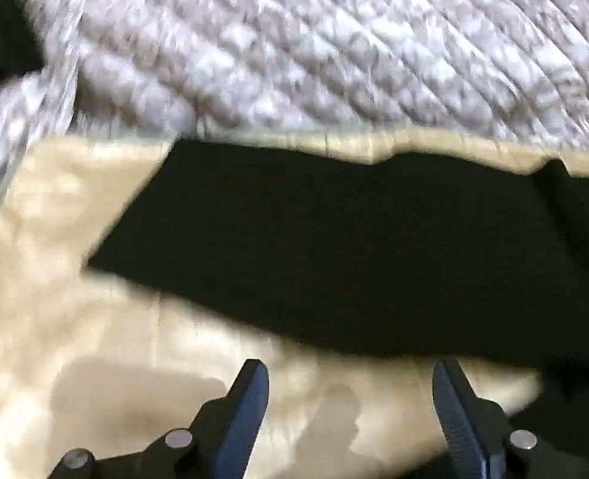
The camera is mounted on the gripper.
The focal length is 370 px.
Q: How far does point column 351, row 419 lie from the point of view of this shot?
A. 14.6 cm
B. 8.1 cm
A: A. 14.6 cm
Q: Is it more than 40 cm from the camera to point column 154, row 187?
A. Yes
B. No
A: B. No
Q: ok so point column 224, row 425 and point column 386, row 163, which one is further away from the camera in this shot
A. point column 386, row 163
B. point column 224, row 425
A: A. point column 386, row 163
